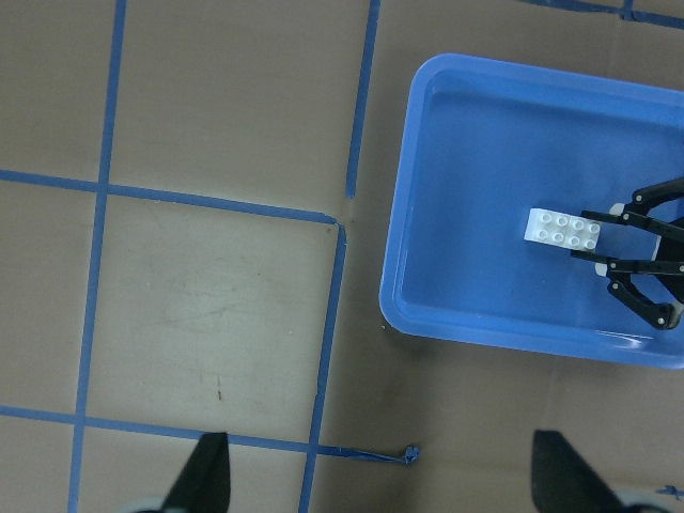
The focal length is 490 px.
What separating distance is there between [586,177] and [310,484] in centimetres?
42.9

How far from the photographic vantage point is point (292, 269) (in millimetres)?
505

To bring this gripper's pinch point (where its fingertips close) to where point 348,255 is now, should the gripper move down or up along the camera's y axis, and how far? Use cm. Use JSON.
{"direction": "up", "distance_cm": 5.8}

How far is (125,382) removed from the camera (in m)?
0.51

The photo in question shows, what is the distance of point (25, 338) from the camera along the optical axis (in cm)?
50.5

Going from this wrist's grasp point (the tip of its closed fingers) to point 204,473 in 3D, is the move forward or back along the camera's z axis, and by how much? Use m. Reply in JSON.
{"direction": "back", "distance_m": 0.041}

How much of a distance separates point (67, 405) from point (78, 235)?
17.8cm

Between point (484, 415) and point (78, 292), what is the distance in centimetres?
43.9

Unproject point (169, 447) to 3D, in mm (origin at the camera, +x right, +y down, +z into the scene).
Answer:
(-186, 201, 519)

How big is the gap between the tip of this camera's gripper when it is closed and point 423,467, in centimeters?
40.8

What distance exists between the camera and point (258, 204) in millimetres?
499

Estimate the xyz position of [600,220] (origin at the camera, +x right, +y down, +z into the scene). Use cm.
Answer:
(24.9, -3.4, 48.6)

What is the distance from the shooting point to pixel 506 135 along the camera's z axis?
495 millimetres

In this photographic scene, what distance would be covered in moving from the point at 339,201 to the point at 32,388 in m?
0.37

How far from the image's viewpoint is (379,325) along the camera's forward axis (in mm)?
512

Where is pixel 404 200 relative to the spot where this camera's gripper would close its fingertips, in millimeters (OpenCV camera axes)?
(43, -111, 308)

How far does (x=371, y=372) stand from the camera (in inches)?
20.32

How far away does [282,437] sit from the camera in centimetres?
52.0

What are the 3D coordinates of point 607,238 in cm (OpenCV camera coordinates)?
(26.8, -1.7, 50.7)

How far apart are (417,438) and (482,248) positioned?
0.21m

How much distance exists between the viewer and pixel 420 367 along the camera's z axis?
0.52m

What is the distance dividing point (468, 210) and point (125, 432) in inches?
16.69
